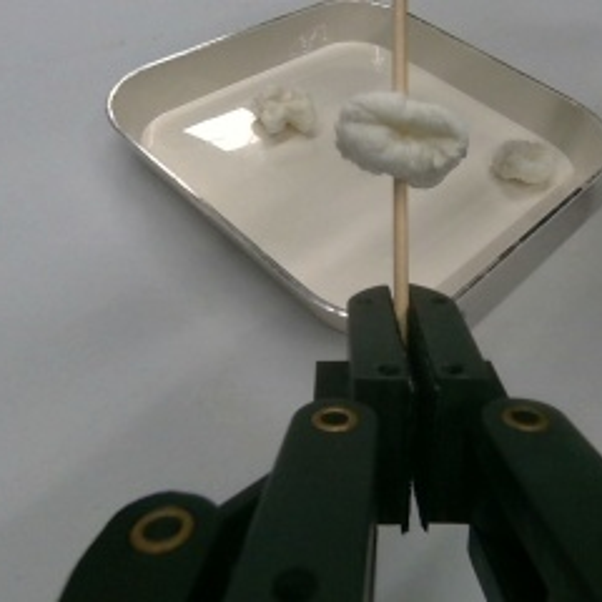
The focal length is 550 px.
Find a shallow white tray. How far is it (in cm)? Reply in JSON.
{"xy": [282, 194], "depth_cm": 19.5}
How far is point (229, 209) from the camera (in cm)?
18.9
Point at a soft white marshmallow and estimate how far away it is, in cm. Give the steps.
Pixel: (284, 109)
Edge pixels: (254, 110), (314, 110)
Span in pixels = 314 - 254 = 60 px
Real span ~ 2.3 cm
Distance = focal length * real span / span in pixels = 550 * 2.3 / 60 = 21.1 cm
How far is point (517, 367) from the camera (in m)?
0.16
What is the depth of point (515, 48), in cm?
28.4
